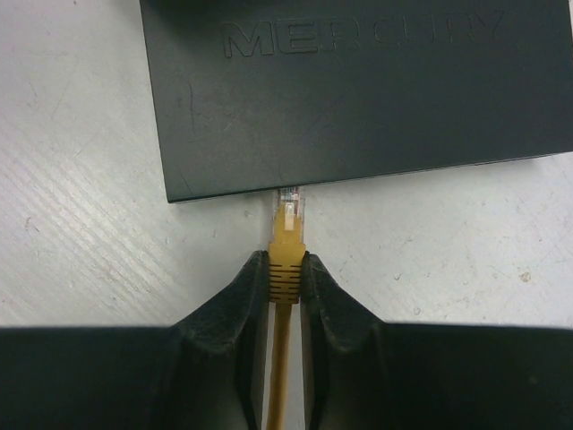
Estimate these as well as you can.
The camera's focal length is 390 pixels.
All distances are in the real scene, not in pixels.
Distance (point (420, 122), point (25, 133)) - 14.1 cm
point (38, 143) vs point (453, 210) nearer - point (38, 143)
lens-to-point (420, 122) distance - 13.7 cm
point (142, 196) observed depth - 14.5 cm
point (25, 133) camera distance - 13.8 cm
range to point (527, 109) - 14.4 cm
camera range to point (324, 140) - 13.2 cm
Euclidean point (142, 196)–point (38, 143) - 4.0 cm
